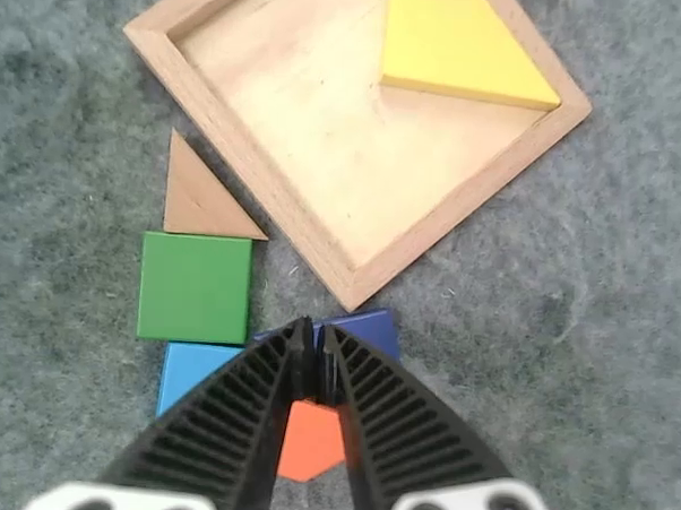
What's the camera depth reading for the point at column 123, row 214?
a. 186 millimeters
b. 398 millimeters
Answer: a.
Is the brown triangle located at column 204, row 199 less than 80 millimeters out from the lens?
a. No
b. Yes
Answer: a.
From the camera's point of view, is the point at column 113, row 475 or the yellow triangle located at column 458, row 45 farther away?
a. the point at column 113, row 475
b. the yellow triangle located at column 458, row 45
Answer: b.
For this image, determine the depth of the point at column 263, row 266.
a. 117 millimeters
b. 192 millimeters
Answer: b.
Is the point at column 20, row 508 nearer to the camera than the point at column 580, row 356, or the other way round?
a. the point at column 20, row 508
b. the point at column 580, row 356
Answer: a.
